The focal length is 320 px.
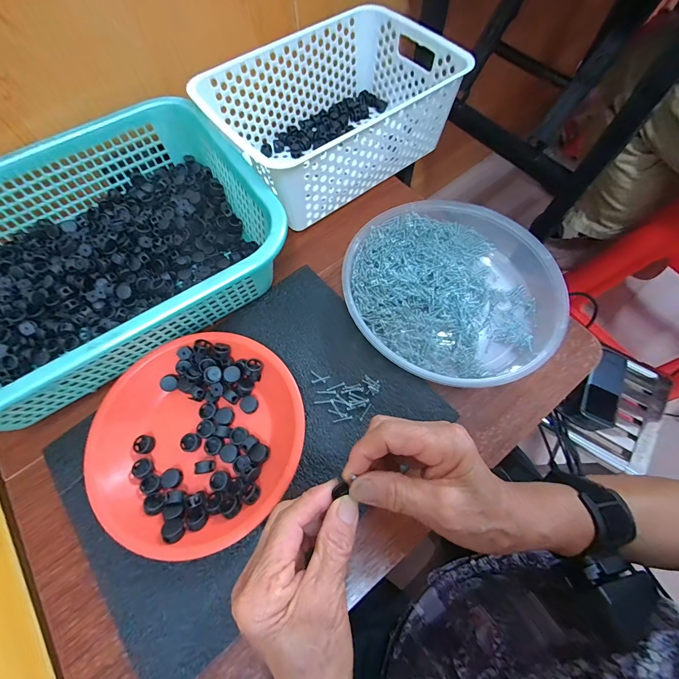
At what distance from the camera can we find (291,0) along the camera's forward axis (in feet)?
1.41

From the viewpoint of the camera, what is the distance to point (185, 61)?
404 mm

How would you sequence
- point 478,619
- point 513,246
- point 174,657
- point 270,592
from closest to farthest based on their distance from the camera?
point 270,592, point 174,657, point 478,619, point 513,246

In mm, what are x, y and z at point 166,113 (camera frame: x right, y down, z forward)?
(-215, -281, 390)

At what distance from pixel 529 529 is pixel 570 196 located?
1.720ft

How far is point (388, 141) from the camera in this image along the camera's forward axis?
389 millimetres

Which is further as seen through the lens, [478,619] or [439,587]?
[439,587]

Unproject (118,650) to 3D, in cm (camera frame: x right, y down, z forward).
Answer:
(-18.0, 25.3, 25.7)

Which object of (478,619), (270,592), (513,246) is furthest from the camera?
(513,246)

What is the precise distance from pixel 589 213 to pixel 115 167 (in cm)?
88.1

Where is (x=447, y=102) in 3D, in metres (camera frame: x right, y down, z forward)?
(0.140, -0.307, 0.409)

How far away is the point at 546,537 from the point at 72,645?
1.234 ft

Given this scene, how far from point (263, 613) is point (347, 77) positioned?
649 millimetres

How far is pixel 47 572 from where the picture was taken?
0.28m

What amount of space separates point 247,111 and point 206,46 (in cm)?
8.2

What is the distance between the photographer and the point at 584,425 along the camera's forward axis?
1.672 feet

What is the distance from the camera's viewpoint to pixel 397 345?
338 mm

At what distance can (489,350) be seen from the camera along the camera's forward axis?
0.35 m

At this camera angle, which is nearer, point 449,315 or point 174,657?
point 174,657

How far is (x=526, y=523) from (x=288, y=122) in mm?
568

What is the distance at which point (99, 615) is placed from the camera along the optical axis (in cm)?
26.4

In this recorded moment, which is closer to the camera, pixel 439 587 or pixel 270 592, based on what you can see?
pixel 270 592

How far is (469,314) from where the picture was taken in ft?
1.18
